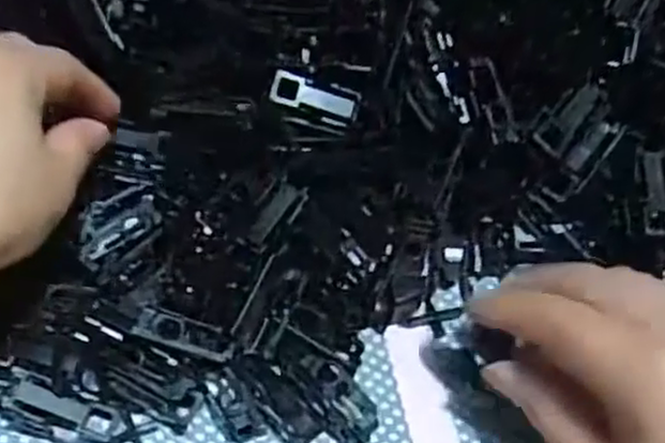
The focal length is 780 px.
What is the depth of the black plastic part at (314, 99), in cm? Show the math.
Endpoints: (271, 83), (358, 110)
Actual size ≈ 3.9 cm
Apparent size = √((358 − 271)² + (110 − 83)²) = 91 px
Depth = focal length × actual size / apparent size = 780 × 3.9 / 91 = 33.4 cm
